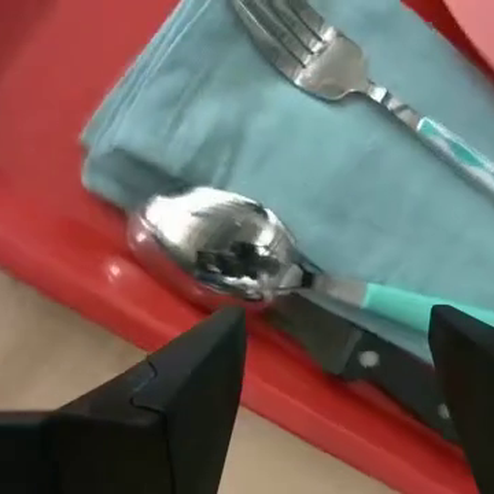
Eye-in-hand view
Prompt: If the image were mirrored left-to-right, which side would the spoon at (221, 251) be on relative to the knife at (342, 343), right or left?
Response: Right

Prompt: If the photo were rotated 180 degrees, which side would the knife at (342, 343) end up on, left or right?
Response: Left

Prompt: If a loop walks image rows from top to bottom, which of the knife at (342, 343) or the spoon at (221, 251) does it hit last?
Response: The knife

